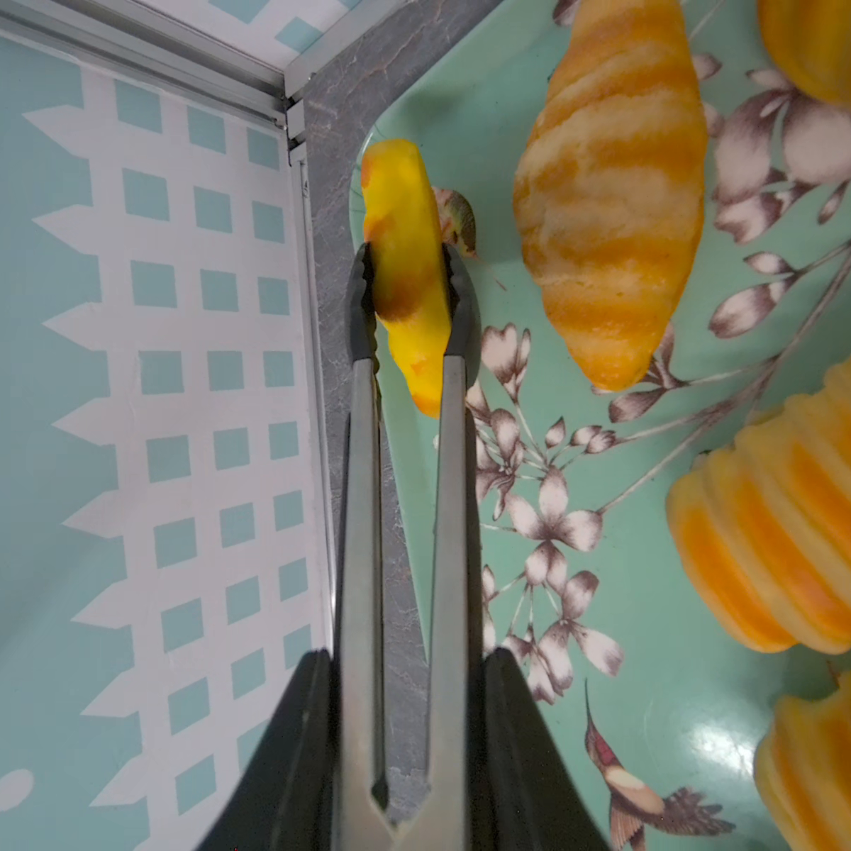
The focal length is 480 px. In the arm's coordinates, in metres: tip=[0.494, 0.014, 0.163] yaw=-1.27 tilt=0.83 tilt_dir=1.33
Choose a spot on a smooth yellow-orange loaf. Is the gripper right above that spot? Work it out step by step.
Smooth yellow-orange loaf: at (611, 164)
Where the gripper would land: (634, 518)
Gap right in the picture ≈ 0.004 m
Gap up in the picture ≈ 0.121 m
Picture right, in the arm's axes = (cos(yaw), sin(yaw)) = (cos(-1.27), sin(-1.27)) = (0.296, -0.955)
Picture up, in the arm's axes = (-sin(yaw), cos(yaw)) = (0.955, 0.296)
Move = gap right * picture right + gap up * picture up = 0.004 * (0.296, -0.955) + 0.121 * (0.955, 0.296) = (0.117, 0.032) m
Goal = tip + move = (0.494, 0.014) + (0.117, 0.032) = (0.611, 0.046) m
Distance to move = sqrt(0.117^2 + 0.032^2) = 0.121 m
Lined up (within 0.02 m)? 0.121 >= 0.02, so no
